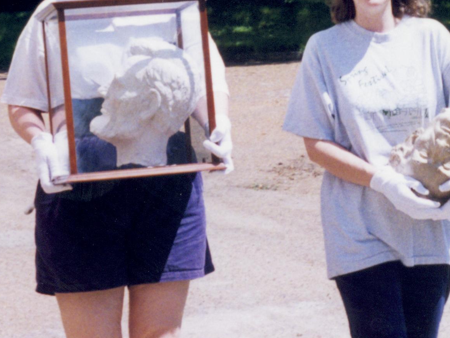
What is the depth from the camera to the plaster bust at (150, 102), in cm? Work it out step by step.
Edge pixels: (177, 47), (117, 165)
Actual size parallel to the image plane ≈ 36.0 cm
Apparent size = √((177 - 117)² + (165 - 47)²) = 132 px
Focal length ≈ 1150 px
Distance = focal length · actual size / apparent size = 1150 · 36.0 / 132 = 313.6 cm
